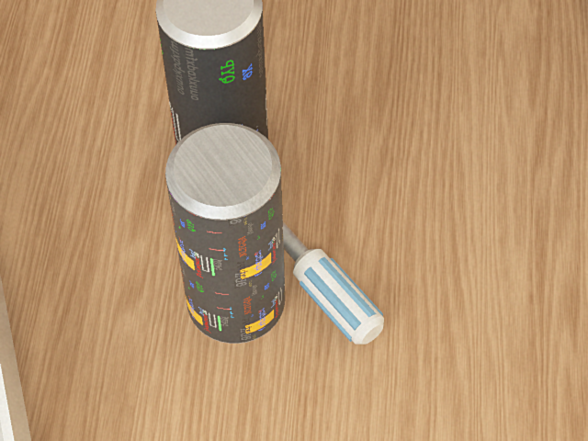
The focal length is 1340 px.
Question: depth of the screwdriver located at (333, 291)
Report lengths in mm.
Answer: 707 mm.

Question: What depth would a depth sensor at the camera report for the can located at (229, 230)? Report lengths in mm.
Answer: 611 mm.

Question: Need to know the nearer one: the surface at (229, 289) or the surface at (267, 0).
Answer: The surface at (229, 289).

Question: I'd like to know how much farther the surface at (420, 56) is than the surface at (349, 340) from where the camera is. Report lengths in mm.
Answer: 110 mm.

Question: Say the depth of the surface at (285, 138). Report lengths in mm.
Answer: 784 mm.

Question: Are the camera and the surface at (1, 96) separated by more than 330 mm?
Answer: Yes.

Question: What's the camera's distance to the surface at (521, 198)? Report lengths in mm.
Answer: 761 mm.

